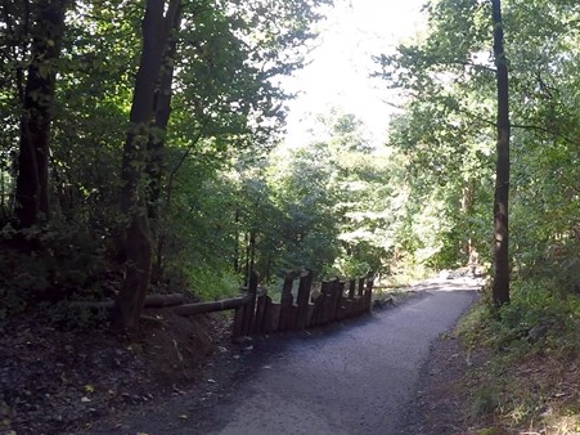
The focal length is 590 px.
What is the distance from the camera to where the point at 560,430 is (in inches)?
209

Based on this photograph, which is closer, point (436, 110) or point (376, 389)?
point (376, 389)

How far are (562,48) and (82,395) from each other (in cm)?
1588

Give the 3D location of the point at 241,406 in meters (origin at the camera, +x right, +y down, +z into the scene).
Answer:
(-0.59, 2.27, 7.09)

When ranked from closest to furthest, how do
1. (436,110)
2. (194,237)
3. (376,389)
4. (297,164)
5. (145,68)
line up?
(145,68)
(376,389)
(194,237)
(436,110)
(297,164)

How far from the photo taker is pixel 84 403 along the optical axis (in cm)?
606

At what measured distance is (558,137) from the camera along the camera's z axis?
12.1m

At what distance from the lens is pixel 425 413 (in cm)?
749

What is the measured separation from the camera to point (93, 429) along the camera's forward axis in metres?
5.71

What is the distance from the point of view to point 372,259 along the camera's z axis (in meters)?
31.8

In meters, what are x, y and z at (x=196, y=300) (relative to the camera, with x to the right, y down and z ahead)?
(-1.80, 1.59, 11.24)

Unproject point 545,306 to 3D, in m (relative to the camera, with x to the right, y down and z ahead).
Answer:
(4.37, 1.53, 10.39)

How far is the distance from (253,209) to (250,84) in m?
10.2

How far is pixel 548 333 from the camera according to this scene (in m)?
8.66

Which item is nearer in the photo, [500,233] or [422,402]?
[422,402]

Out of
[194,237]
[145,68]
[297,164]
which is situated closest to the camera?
[145,68]

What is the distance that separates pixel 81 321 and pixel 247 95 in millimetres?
4759

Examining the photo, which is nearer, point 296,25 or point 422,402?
point 422,402

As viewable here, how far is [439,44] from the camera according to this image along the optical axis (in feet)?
43.1

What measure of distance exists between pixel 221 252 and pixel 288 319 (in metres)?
2.14

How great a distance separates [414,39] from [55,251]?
66.4ft

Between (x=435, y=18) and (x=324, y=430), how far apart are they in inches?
403

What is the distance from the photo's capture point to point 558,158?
39.0ft
